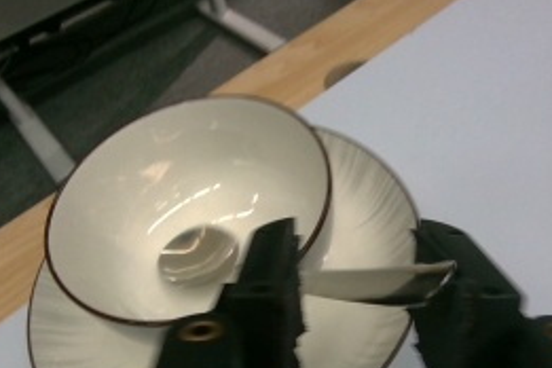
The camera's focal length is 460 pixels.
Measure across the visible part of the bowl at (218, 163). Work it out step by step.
Real size ~ 11.2 cm
Edges: (59, 282), (311, 131)
Size in the image = sqrt((311 - 59)**2 + (282 - 131)**2) = 294 px
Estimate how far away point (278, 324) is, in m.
0.079
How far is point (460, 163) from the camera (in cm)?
26.4
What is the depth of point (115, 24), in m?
1.788
